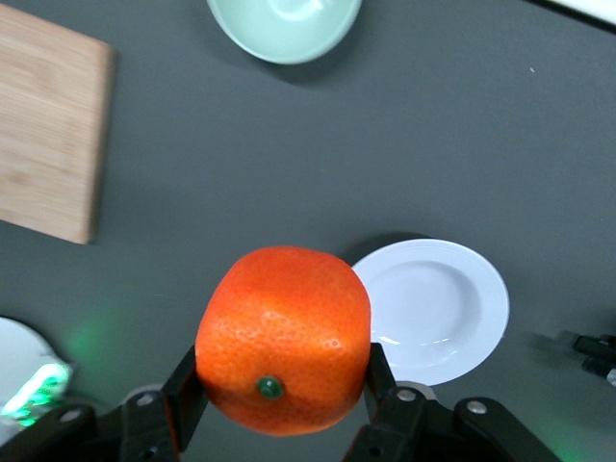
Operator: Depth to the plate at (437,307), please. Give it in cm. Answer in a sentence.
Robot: The z-distance from the camera to the plate at (437,307) is 48.5 cm.
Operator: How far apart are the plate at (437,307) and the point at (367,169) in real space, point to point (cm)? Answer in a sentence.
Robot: In the real scene, the plate at (437,307) and the point at (367,169) are separated by 20.6 cm, point to point.
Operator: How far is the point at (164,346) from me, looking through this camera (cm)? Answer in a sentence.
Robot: From the viewpoint of this photo, the point at (164,346) is 53.3 cm away.
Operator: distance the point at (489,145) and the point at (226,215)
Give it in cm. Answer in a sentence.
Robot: A straight line from the point at (489,145) to the point at (226,215) would be 31.1 cm long.
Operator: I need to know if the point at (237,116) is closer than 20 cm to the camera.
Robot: No.
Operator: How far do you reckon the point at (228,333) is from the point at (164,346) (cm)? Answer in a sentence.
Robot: The Euclidean distance from the point at (228,333) to the point at (164,346) measures 46.7 cm.
